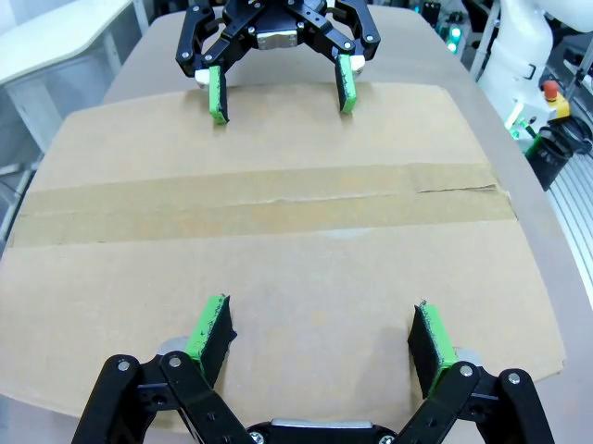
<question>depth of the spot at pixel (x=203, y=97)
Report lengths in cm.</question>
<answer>It's roughly 25.0 cm from the lens.</answer>
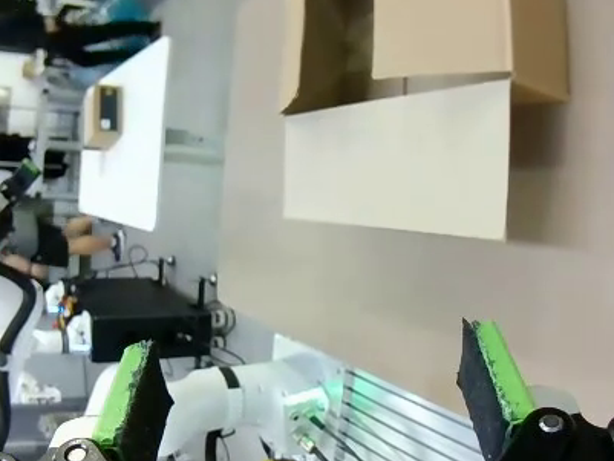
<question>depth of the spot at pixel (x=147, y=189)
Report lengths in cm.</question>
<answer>It's roughly 163.4 cm from the lens.</answer>
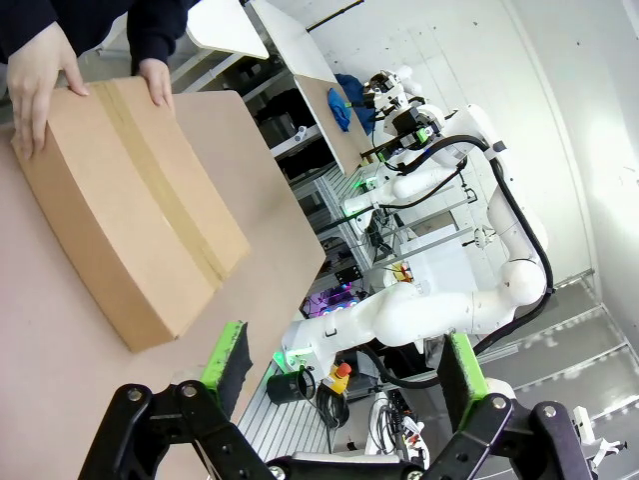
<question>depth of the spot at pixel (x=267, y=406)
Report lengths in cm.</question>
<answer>It's roughly 84.4 cm from the lens.</answer>
